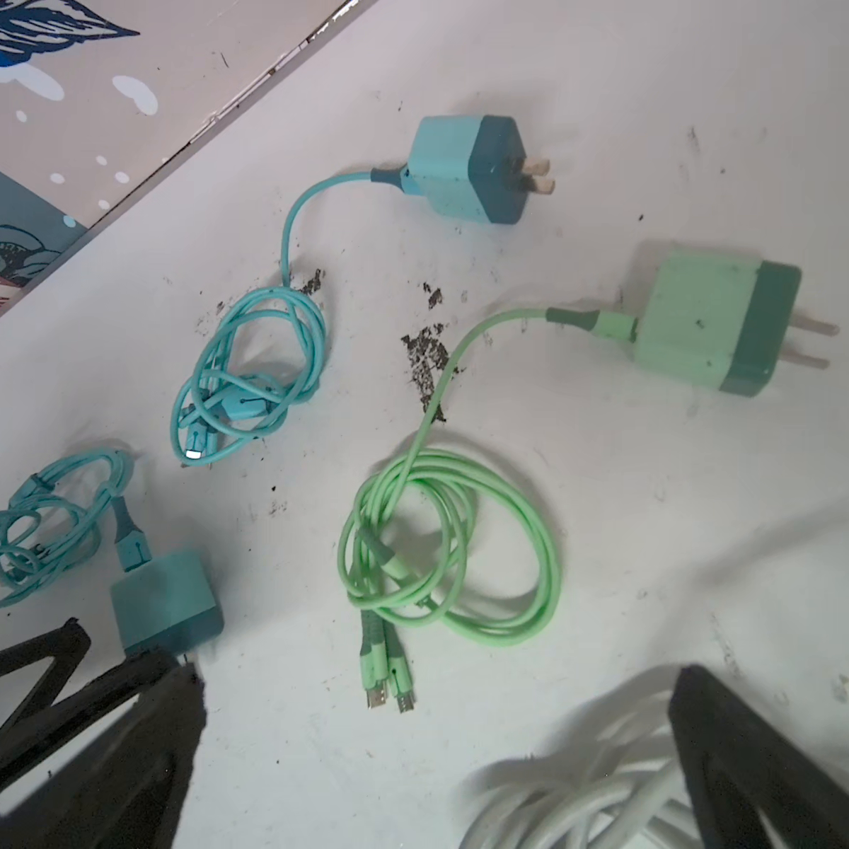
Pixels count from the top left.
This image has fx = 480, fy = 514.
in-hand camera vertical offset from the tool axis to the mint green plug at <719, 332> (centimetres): up by 3.9
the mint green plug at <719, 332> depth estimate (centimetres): 16.5
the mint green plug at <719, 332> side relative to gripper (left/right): right
